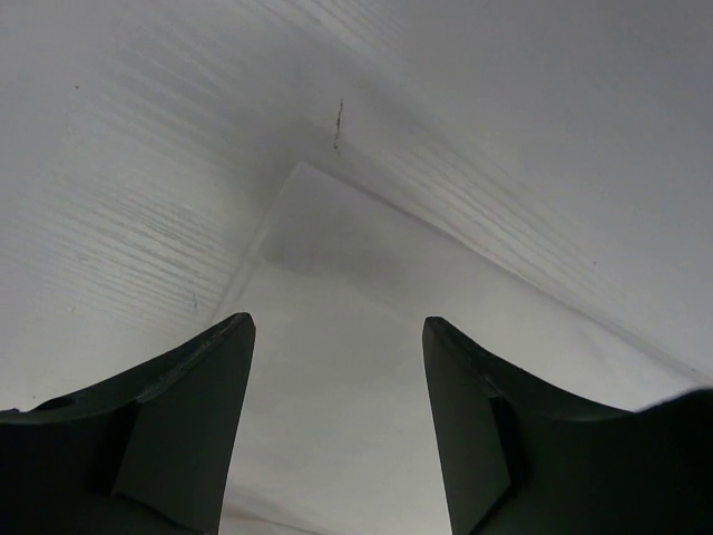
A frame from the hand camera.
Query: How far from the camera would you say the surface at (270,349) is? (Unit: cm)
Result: 19.2 centimeters
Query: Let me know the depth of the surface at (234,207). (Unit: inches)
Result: 6.4 inches
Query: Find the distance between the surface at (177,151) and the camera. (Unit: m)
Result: 0.151 meters
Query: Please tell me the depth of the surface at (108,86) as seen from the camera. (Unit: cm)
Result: 14.0 centimeters
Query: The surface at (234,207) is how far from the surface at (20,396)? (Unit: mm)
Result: 130 millimeters
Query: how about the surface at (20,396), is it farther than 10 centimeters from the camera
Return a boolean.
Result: True
